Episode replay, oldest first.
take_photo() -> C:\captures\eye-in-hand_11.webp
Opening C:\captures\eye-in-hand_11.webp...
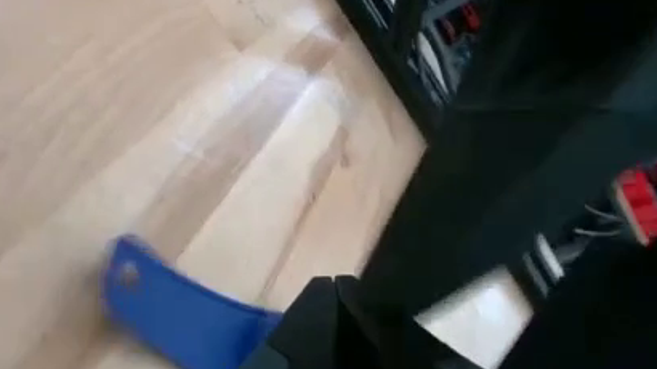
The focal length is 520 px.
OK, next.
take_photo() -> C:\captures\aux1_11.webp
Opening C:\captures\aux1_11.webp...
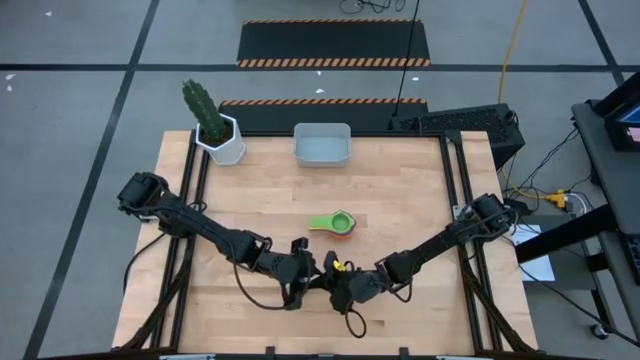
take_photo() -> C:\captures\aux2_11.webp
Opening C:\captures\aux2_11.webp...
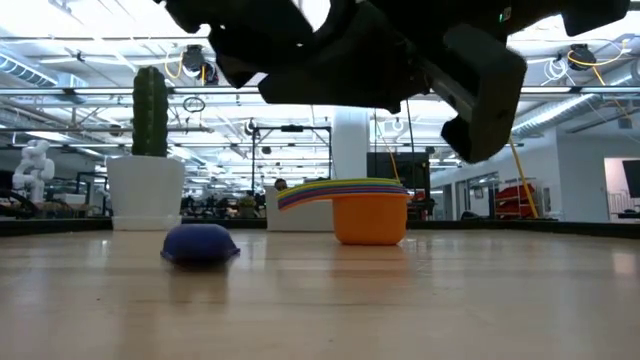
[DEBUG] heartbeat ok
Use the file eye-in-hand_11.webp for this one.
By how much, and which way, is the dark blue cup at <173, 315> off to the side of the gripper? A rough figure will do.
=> left 2 inches
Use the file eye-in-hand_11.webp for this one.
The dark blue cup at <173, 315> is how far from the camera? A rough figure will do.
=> 8 inches
